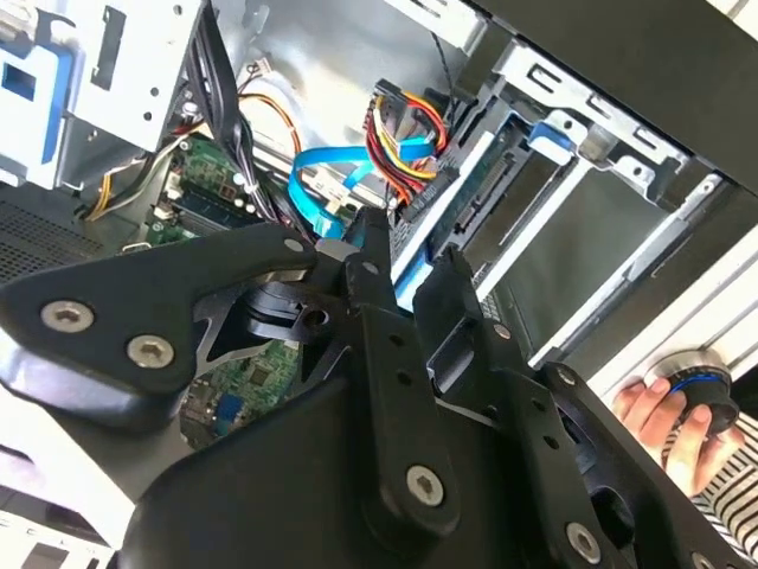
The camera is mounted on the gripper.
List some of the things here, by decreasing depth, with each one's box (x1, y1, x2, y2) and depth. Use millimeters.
green circuit board: [207, 341, 298, 422], 442 mm
green circuit board: [146, 222, 195, 247], 365 mm
green circuit board: [181, 138, 242, 202], 337 mm
multicolored wire bundle: [85, 174, 113, 220], 333 mm
multicolored wire bundle: [239, 92, 303, 154], 307 mm
black cable bundle: [259, 173, 319, 243], 290 mm
black cable bundle: [187, 2, 282, 223], 204 mm
multicolored wire bundle: [366, 91, 448, 205], 179 mm

